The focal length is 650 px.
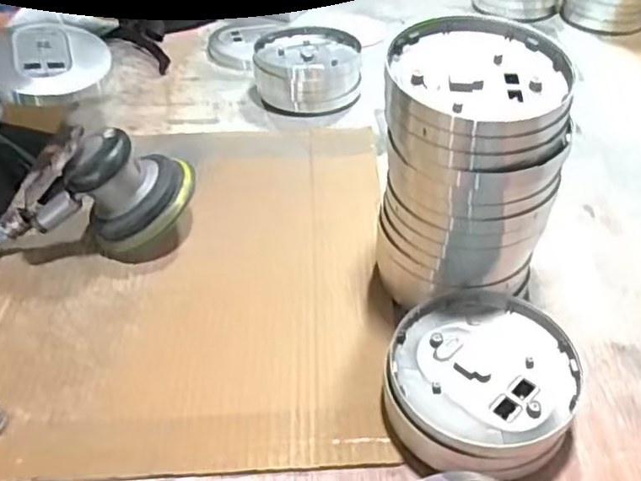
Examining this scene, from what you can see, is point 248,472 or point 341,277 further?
point 341,277

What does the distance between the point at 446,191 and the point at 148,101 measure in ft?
1.595

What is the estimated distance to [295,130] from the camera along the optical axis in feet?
2.545

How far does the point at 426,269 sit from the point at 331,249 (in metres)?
0.113

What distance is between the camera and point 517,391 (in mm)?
462

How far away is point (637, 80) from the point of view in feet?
2.829

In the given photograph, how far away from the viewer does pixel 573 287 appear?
1.896 ft

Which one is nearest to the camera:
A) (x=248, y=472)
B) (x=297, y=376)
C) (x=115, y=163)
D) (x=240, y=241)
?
(x=248, y=472)

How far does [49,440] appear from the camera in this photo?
47.6 centimetres

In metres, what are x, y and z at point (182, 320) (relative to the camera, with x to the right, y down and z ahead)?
(-0.117, 0.068, 0.558)

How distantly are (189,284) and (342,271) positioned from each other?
0.453ft

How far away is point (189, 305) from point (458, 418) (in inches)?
10.03

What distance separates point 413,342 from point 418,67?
20.6 cm

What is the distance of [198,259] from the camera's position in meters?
0.613

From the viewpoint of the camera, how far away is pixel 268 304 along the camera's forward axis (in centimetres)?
57.5

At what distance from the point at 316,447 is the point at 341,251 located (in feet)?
0.672

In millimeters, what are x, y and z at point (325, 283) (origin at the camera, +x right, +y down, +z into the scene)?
(4, 39, 586)

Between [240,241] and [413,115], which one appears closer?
[413,115]

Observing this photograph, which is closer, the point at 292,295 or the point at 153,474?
the point at 153,474

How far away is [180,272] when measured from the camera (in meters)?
0.601

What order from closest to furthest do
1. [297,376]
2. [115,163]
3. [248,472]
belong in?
1. [248,472]
2. [297,376]
3. [115,163]

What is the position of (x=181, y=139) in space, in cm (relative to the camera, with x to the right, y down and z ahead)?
(-15.9, -11.5, 75.2)

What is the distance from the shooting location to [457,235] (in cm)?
51.1
